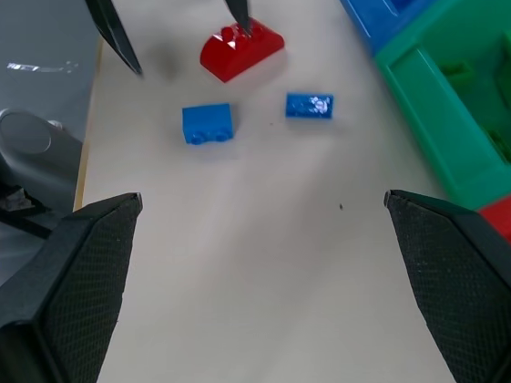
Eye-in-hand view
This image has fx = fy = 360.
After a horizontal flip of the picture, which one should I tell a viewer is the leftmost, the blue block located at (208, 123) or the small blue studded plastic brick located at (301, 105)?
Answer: the small blue studded plastic brick
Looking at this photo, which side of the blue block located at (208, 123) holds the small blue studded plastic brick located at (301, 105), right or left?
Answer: right
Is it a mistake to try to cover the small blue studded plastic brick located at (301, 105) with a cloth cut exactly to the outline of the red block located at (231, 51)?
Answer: no
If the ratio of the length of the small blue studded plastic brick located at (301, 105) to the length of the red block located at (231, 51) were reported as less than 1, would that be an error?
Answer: no
